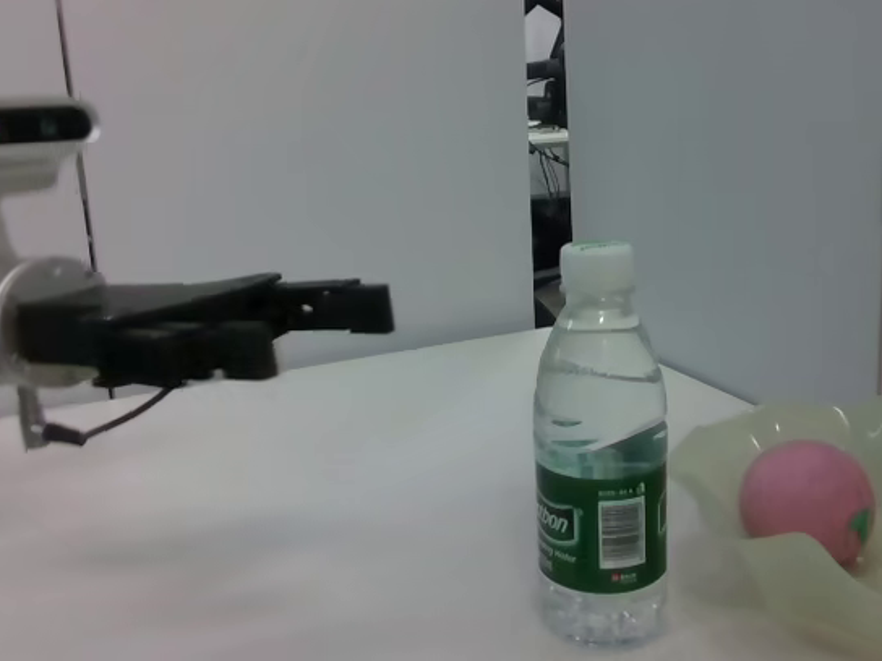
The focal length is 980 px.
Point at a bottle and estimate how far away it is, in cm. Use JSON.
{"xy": [600, 451], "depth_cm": 41.0}
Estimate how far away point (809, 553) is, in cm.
39.7
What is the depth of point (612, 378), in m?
0.410
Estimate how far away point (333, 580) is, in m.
0.503
